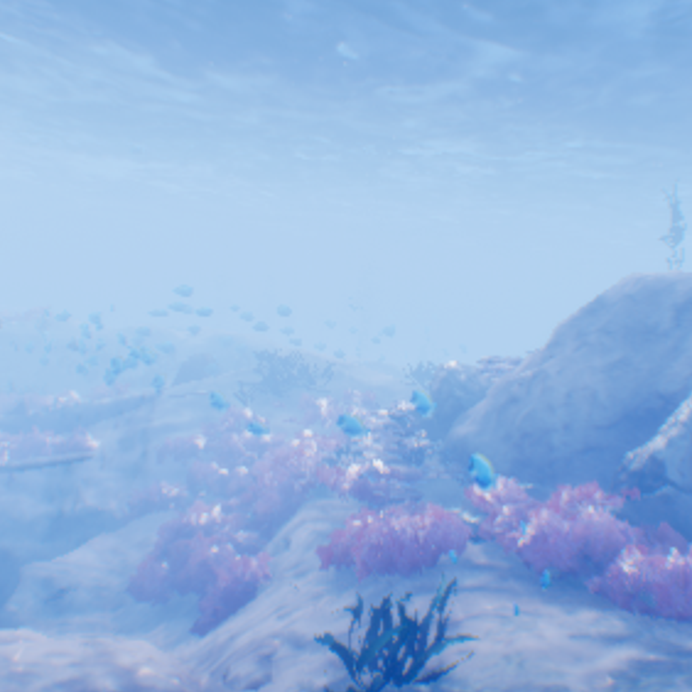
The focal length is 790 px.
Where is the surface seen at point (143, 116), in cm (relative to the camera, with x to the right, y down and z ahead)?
(-931, -1069, 3564)

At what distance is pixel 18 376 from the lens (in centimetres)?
3464

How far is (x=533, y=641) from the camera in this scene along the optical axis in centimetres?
823

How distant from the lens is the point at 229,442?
71.8 ft

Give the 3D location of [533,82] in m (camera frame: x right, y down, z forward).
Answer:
(6.05, -8.55, 24.64)

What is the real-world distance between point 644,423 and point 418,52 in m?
13.8

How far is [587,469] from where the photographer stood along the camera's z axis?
14.1 meters

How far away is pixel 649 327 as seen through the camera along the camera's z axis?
1466cm

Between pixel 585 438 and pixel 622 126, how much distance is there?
19.1 m

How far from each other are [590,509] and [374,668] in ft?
14.3

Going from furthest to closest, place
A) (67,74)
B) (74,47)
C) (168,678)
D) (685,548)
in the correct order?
(67,74) > (74,47) > (685,548) > (168,678)

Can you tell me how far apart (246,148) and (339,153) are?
5141mm

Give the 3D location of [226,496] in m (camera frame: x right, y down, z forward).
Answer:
(-2.90, 3.62, 19.58)

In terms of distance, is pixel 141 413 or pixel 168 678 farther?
pixel 141 413

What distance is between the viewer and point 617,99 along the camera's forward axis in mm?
25688

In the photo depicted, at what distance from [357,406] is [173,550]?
1065cm

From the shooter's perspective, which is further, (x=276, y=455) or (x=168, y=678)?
(x=276, y=455)

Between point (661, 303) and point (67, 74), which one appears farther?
point (67, 74)

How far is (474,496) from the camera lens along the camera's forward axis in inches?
498

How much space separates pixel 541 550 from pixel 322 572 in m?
3.71

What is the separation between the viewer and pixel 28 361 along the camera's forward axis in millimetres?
35561

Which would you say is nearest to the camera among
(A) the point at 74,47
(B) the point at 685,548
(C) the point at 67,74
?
(B) the point at 685,548

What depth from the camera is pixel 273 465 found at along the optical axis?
57.8ft
